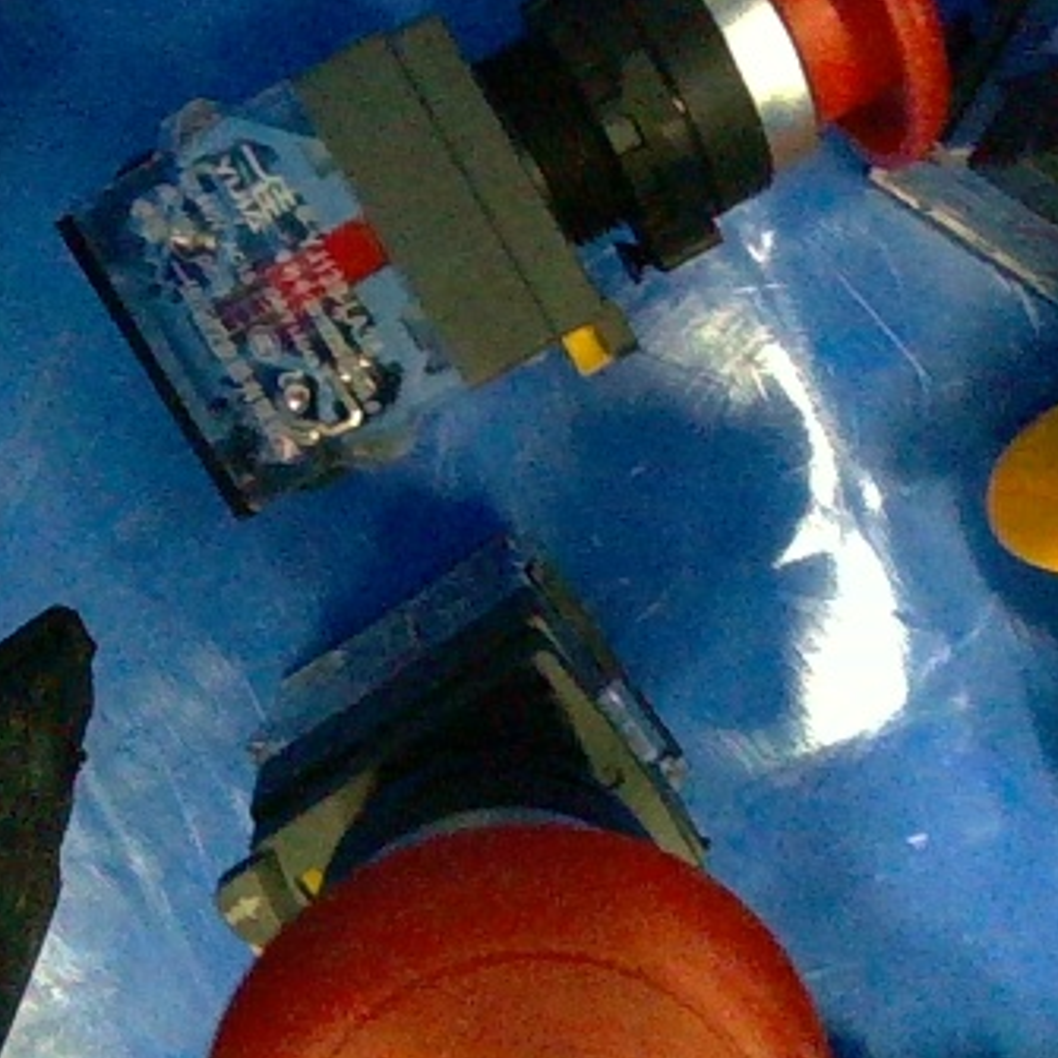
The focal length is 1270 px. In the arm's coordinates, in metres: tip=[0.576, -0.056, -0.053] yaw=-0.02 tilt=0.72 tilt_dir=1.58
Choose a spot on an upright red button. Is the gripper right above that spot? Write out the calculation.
Upright red button: pixel (532, 1012)
Going straight down, the gripper lands at: (585, 659)
Error right in the picture ≈ -0.005 m
Error up in the picture ≈ -0.019 m
Picture right, in the arm's axes = (cos(yaw), sin(yaw)) = (cos(-0.02), sin(-0.02)) = (1.000, -0.020)
Picture up, in the arm's axes = (-sin(yaw), cos(yaw)) = (0.020, 1.000)
Move = error right · picture right + error up · picture up = -0.005 · (1.000, -0.020) + (-0.019) · (0.020, 1.000) = (-0.005, -0.019) m
Goal = tip + move = (0.576, -0.056) + (-0.005, -0.019) = (0.571, -0.075) m
Length of the move = √((-0.005)² + (-0.019)²) = 0.01965 m
Lined up (within 0.02 m)? 0.01965 < 0.02, so yes
